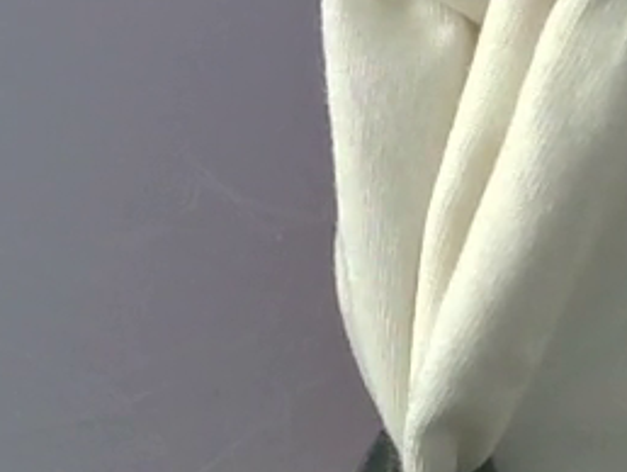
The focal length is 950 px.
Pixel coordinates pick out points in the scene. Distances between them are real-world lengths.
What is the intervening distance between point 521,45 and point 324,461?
0.311 meters

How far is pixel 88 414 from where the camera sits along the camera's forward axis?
367 millimetres

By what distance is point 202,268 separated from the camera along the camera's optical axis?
14.62 inches

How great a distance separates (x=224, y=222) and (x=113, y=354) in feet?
0.209

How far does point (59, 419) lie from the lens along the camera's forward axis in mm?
364

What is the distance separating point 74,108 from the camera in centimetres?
34.6

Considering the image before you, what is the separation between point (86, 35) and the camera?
1.126 feet

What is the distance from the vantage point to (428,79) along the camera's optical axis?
0.394ft

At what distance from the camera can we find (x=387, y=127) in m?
0.121

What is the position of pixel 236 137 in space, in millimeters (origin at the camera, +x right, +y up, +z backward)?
(-27, 35, -366)

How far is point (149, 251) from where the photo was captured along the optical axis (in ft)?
1.193

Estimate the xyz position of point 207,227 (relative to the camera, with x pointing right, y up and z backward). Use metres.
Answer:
(-0.038, 0.002, -0.369)

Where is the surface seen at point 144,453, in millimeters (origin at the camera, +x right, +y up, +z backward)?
(-65, -84, -377)

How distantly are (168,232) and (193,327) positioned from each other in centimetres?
3.8

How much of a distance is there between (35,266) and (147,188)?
0.047 meters

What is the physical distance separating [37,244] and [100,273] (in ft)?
0.076

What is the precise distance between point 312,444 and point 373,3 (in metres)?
0.301

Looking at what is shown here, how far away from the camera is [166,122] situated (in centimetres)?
35.7
